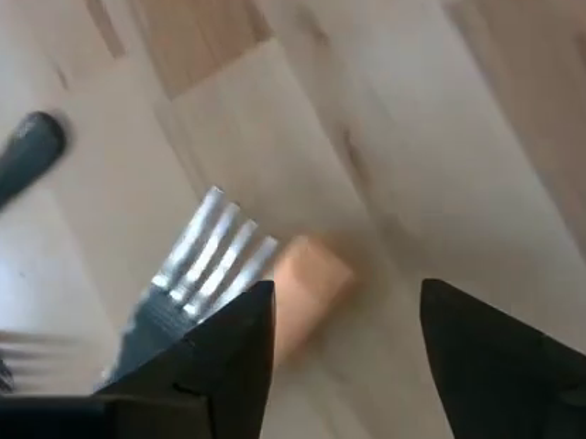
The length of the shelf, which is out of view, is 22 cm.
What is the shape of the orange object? Roughly rectangular
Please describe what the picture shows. A black gripper is positioned above a wooden surface on which a fork, an orange block-like object and parts of other dark items can be seen.
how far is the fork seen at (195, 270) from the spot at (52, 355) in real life The vector from the spot at (52, 355) to the fork seen at (195, 270) has a length of 6.2 cm.
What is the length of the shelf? 22 cm
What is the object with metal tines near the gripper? A fork
